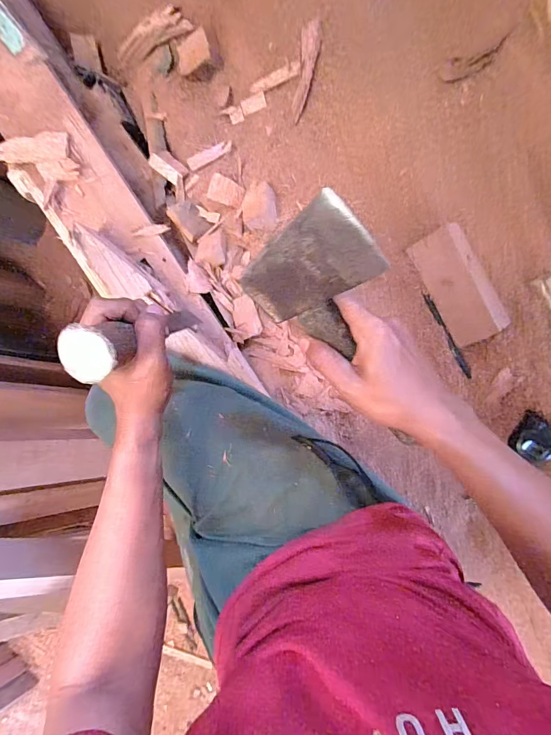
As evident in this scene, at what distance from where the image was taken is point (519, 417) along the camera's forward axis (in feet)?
1.880

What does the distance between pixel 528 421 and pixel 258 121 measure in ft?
2.191

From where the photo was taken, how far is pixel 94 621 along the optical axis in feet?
0.999

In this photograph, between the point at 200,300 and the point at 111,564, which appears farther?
the point at 200,300

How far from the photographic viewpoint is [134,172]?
0.676 meters

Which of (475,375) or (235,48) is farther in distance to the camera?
(235,48)

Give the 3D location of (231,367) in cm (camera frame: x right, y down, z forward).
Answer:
(-6.5, 0.0, 54.6)

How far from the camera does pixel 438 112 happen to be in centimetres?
56.1

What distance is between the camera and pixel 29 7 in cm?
71.2

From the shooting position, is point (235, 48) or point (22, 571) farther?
point (22, 571)

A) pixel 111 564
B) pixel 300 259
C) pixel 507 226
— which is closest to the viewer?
pixel 300 259

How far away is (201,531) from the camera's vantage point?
47.1cm

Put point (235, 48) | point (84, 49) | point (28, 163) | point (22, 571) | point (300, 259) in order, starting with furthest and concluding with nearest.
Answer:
1. point (22, 571)
2. point (84, 49)
3. point (235, 48)
4. point (28, 163)
5. point (300, 259)

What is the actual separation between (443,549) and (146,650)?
308 mm

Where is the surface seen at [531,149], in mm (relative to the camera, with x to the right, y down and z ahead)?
(384, -327, 561)

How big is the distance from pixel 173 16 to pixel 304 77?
31.1 cm

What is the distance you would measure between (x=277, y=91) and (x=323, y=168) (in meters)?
0.171

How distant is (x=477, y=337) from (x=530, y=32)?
500 millimetres

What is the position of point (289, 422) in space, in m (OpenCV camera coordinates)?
(0.018, 0.072, 0.489)

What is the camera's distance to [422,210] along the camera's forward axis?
563mm

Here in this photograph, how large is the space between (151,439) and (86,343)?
0.116 meters

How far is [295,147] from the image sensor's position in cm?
63.1

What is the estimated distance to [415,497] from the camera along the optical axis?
604 millimetres
